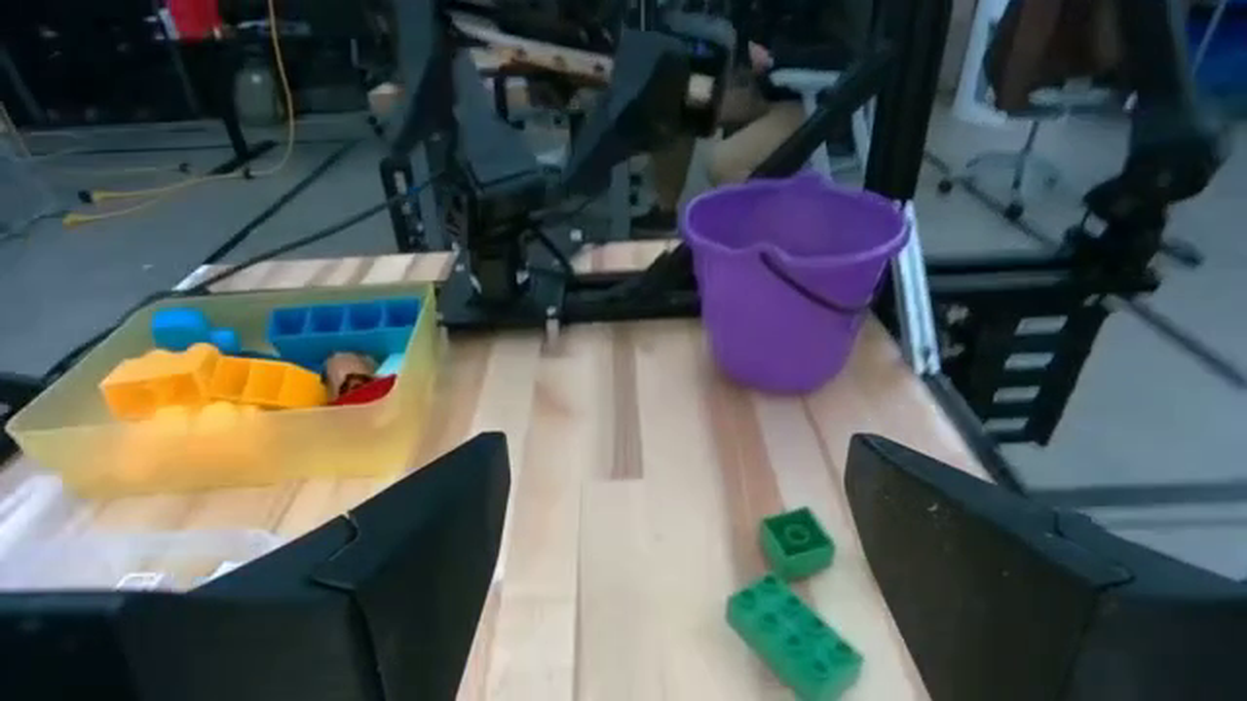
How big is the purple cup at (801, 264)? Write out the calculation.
True span ≈ 17.9 cm
Endpoints: (785, 177), (823, 384)
Span in pixels = √((823 - 785)² + (384 - 177)²) = 210 px
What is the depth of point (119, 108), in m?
4.59
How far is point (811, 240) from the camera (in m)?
0.54
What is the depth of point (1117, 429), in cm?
167.3
